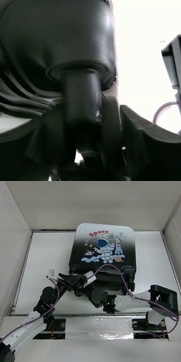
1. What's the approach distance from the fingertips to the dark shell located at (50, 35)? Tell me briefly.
It's 0.9 cm.
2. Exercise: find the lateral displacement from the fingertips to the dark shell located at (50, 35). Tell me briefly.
Roughly 2.5 cm to the left for the dark shell located at (50, 35).
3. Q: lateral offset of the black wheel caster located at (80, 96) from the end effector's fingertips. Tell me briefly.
0.5 cm to the left or so.
